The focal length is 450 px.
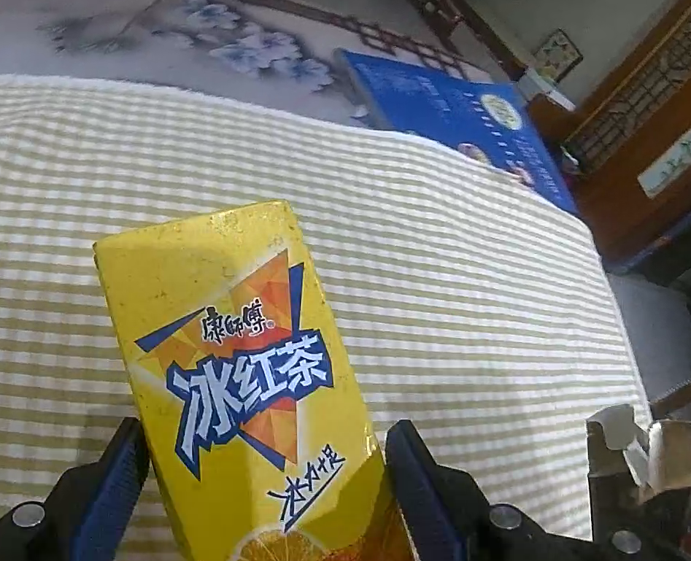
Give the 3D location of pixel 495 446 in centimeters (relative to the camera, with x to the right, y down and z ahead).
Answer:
(9.0, 9.3, 23.8)

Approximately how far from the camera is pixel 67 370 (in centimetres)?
15.2

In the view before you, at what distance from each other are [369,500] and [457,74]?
1.751 ft

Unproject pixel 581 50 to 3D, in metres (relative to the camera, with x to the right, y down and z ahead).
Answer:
(1.508, -1.410, 2.222)

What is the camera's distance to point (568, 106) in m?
2.243

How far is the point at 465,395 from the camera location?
0.245 m

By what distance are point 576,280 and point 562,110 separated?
2.340 meters

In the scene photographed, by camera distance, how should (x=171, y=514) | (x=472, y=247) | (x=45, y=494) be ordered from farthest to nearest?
(x=472, y=247) > (x=45, y=494) > (x=171, y=514)

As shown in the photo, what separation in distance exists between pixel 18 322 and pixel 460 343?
23.5 cm

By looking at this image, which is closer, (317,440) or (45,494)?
(317,440)

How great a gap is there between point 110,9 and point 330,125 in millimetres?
221

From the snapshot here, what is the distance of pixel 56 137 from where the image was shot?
204 millimetres

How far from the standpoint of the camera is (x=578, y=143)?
2.266 m

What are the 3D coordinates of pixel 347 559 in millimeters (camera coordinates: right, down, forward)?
(3, 68, 96)

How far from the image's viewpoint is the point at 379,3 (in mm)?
2757

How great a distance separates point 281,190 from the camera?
0.844ft

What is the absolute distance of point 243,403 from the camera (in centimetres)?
9.7

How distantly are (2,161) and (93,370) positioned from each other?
12.9 centimetres

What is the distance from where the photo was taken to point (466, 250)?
310 mm

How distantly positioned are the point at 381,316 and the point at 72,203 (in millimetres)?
172

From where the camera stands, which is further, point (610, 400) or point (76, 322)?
point (610, 400)

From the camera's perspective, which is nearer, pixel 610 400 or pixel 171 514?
pixel 171 514

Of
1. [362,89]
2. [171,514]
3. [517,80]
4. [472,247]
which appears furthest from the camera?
[517,80]
